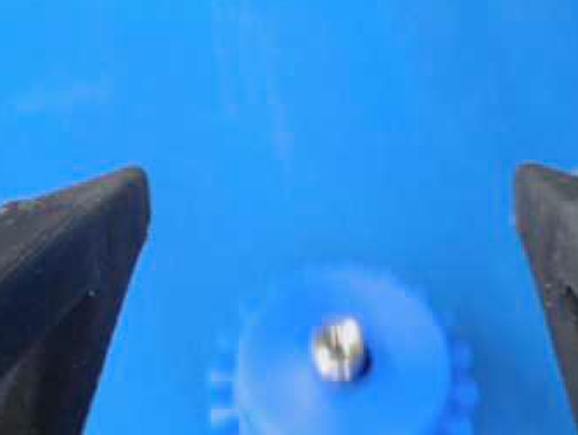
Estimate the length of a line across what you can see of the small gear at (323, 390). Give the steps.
Actual size ~ 6.2 cm
Endpoints: (210, 390), (476, 390)
Apparent size = 476 - 210 = 266 px
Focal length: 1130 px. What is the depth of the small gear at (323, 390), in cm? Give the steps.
Distance = focal length * actual size / apparent size = 1130 * 6.2 / 266 = 26.3 cm
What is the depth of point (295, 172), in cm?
32.8
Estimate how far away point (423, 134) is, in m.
0.337
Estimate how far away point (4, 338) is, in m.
0.106
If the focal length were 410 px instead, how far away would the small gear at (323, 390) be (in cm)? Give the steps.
Distance = focal length * actual size / apparent size = 410 * 6.2 / 266 = 9.6 cm
